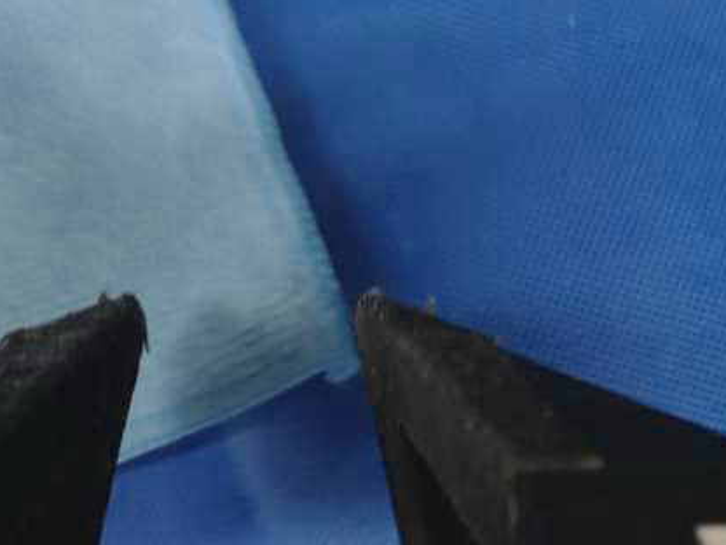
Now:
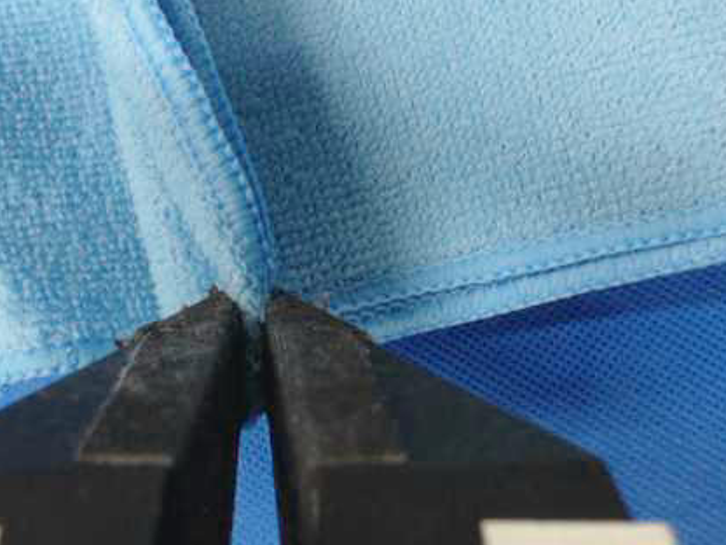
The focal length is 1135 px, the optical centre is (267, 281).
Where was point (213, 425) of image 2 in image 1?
on the gripper
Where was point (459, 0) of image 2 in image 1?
out of view
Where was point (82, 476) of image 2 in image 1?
on the gripper
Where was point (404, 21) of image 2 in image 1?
out of view
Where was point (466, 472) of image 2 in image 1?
on the gripper
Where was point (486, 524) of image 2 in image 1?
on the gripper
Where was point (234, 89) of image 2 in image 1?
out of view
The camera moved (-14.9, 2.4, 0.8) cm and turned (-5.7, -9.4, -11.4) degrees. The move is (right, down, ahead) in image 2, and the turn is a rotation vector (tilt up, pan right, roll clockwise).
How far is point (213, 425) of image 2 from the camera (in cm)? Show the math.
In image 1: it moves with the camera, so can't triangulate
Depth: about 11.0 cm
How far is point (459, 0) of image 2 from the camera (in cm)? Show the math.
In image 1: out of view, so can't triangulate
Depth: about 17.3 cm
